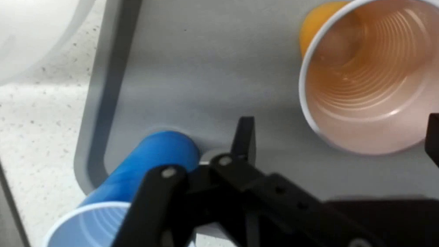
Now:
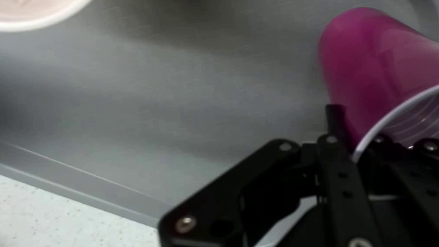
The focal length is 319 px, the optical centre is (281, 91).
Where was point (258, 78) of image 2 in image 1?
hidden
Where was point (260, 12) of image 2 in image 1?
hidden
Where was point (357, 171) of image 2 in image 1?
on the gripper
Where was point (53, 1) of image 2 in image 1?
[370, 125]
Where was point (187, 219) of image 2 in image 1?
on the gripper
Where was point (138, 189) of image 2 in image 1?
hidden
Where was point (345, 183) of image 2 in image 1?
on the gripper
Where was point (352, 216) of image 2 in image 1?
on the gripper
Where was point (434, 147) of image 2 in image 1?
on the gripper
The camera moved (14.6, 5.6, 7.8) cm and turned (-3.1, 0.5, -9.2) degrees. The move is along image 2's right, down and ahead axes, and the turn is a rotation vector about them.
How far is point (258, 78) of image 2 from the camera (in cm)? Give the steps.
In image 1: hidden, so can't triangulate
Depth ≈ 25.3 cm
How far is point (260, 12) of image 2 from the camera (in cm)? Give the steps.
In image 1: hidden, so can't triangulate
Depth ≈ 22.9 cm
